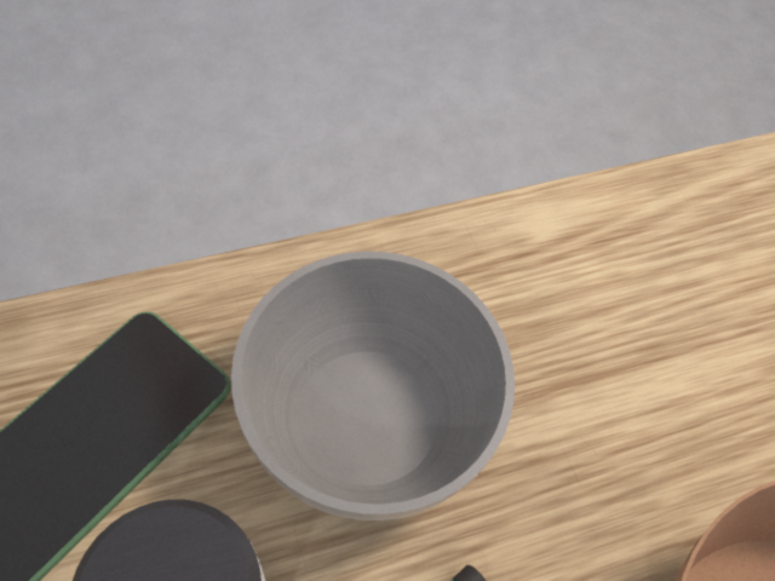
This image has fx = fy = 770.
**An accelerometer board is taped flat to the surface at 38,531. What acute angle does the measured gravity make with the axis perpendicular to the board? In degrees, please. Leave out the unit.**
0

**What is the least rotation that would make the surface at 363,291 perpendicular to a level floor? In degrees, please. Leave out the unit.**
18

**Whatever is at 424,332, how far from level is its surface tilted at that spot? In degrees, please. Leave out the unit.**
60

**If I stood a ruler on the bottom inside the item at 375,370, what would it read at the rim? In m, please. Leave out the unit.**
0.065

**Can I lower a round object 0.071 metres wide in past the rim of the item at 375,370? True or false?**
true

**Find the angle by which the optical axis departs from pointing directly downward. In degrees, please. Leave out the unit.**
30

